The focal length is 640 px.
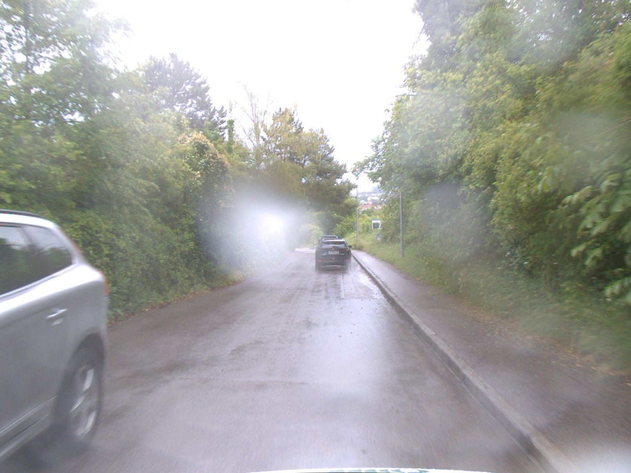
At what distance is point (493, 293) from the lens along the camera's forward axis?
11994 millimetres

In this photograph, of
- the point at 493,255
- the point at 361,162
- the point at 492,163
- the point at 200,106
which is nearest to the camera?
the point at 492,163

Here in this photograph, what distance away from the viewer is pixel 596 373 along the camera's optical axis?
645cm

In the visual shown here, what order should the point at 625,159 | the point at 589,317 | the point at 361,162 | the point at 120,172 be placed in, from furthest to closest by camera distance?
the point at 361,162
the point at 120,172
the point at 589,317
the point at 625,159

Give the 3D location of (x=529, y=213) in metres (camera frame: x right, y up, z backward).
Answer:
(2.99, 0.31, -8.79)

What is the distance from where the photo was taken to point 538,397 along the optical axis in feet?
19.1

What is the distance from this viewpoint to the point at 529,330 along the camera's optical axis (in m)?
9.37

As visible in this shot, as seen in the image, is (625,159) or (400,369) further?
(400,369)

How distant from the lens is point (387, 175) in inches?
917

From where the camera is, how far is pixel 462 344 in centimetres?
869

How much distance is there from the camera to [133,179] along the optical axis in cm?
1377

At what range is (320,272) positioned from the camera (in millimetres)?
29761

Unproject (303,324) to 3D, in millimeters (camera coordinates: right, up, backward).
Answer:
(-209, -1507, -11388)

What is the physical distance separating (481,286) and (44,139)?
843 centimetres

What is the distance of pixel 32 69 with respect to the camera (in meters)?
10.9

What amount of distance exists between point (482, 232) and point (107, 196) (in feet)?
26.0

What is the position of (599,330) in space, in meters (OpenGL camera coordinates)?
(3.17, -1.00, -6.98)

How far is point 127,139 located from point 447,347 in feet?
23.6

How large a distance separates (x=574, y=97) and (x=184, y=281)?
37.3 ft

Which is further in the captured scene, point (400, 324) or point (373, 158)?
point (373, 158)

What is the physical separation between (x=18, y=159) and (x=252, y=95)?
94.2ft

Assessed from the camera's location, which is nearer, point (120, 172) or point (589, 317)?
point (589, 317)

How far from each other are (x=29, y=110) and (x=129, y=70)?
1754 millimetres
